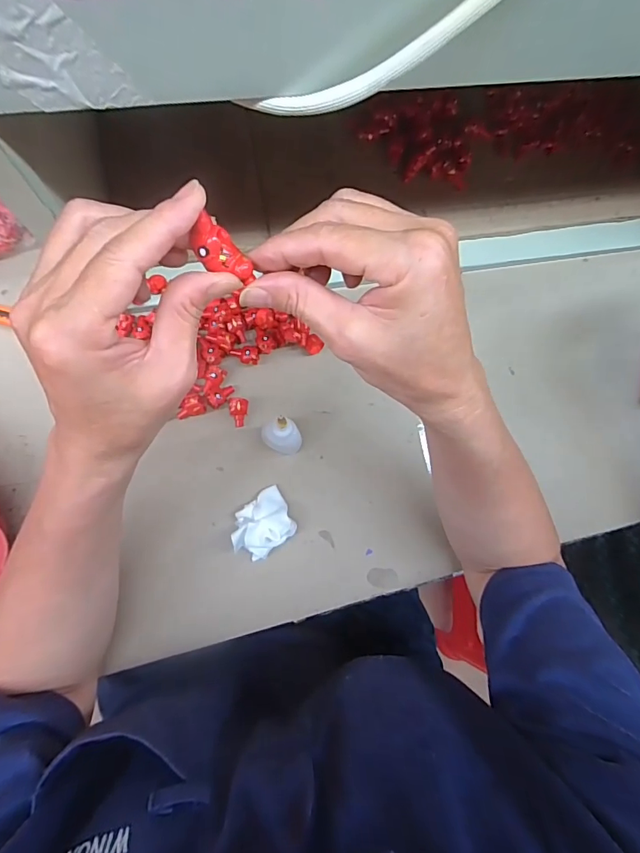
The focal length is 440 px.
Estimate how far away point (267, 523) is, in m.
0.358
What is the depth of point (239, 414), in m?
0.386
